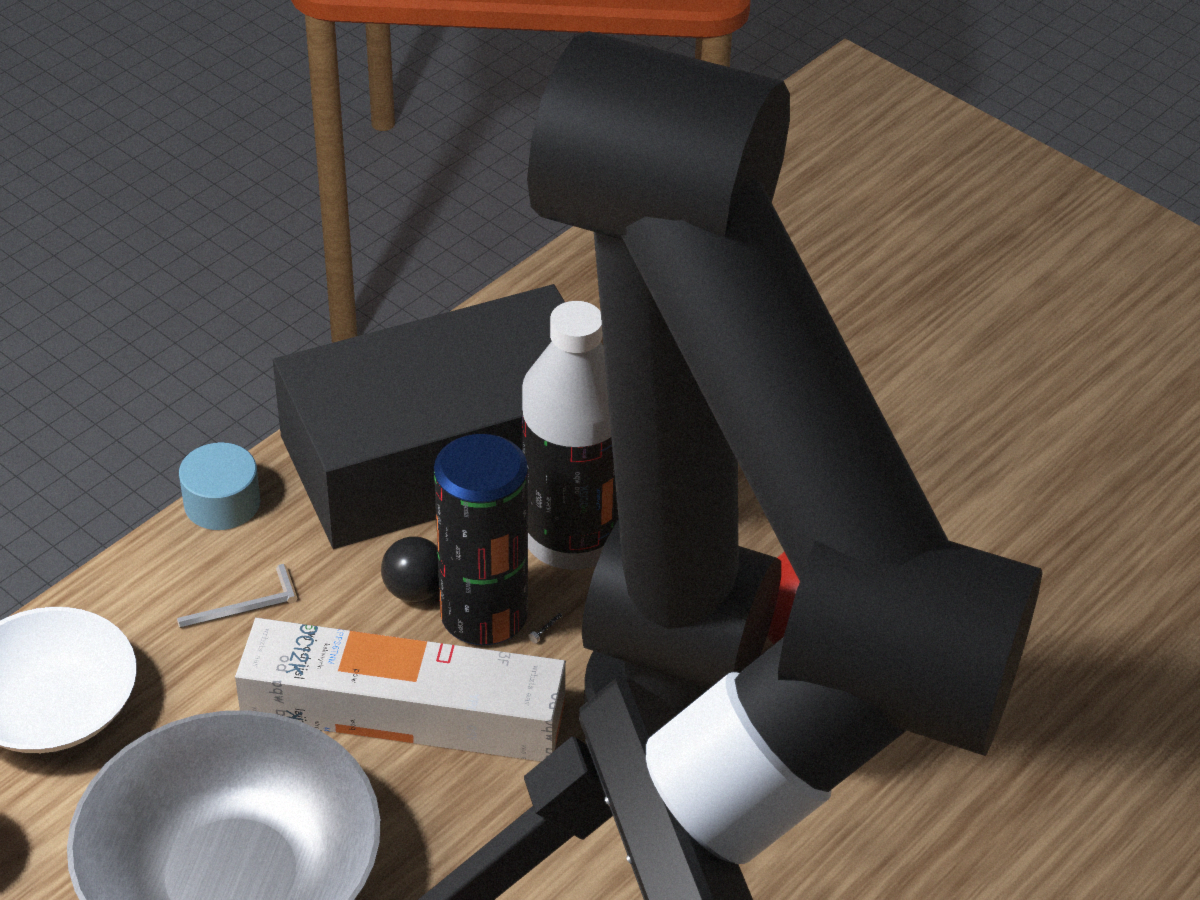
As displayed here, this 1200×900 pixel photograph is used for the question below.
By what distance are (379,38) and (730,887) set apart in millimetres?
1908

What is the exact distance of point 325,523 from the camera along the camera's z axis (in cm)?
149.2

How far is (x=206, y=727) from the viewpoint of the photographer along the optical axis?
135.1 centimetres

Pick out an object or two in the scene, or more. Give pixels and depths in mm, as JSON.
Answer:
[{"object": "box", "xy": [404, 689], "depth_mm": 1367}, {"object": "bolt", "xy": [536, 635], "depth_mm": 1440}]

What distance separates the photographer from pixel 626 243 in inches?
40.01

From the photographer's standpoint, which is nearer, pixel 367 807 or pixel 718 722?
pixel 718 722

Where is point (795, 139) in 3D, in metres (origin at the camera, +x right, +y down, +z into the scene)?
(0.145, -0.231, 1.787)

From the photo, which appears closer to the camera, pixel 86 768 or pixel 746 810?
pixel 746 810

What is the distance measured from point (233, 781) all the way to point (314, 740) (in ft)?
0.177

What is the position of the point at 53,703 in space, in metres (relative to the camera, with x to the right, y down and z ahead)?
(-0.318, 0.147, 1.400)

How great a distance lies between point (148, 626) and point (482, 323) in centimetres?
28.5

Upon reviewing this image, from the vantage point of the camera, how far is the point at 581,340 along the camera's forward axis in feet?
4.494

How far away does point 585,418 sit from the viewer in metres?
1.395

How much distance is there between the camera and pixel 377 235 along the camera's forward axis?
8.947 feet

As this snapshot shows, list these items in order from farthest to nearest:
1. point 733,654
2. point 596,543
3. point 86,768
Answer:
point 596,543 → point 86,768 → point 733,654

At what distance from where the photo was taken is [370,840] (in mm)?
1298

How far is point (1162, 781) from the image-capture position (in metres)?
1.382

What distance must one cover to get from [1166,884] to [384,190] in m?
1.647
